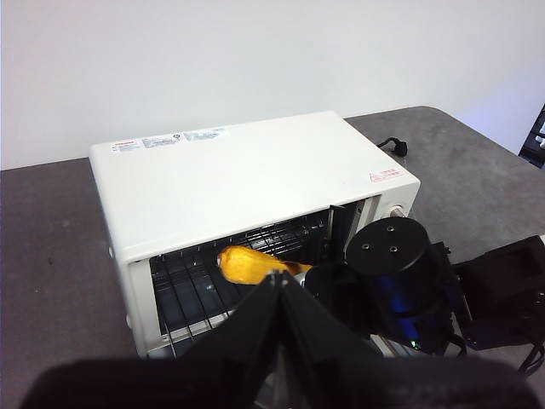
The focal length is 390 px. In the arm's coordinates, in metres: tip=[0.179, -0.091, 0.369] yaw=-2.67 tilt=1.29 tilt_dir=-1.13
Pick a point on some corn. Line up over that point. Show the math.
Corn: at (244, 264)
Going straight down, the gripper lands: below the picture
Error right in the picture ≈ -0.020 m
Error up in the picture ≈ 0.236 m
Picture right, in the arm's axes = (cos(yaw), sin(yaw)) = (cos(-2.67), sin(-2.67)) = (-0.891, -0.454)
Picture up, in the arm's axes = (-sin(yaw), cos(yaw)) = (0.454, -0.891)
Move = error right × picture right + error up × picture up = -0.020 × (-0.891, -0.454) + 0.236 × (0.454, -0.891) = (0.125, -0.201) m
Goal = tip + move = (0.179, -0.091) + (0.125, -0.201) = (0.304, -0.292) m
Distance to move = √(0.125² + (-0.201)²) = 0.237 m
Lined up before moving (within 0.02 m)? 0.237 ≥ 0.02, so no
